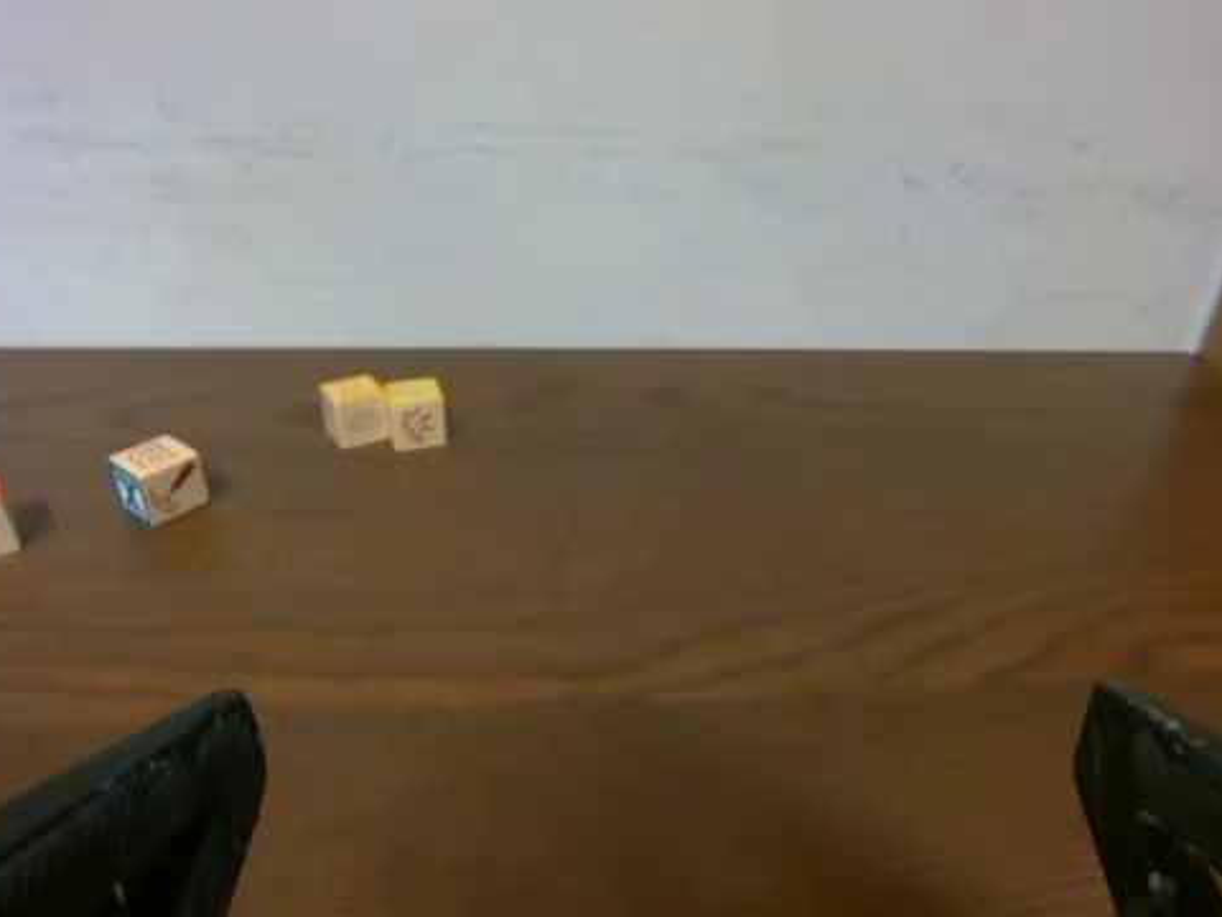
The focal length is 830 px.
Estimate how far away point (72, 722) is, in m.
0.30
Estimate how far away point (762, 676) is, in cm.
33.8
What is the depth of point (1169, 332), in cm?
66.2
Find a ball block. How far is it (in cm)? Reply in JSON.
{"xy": [350, 396], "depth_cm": 46.0}
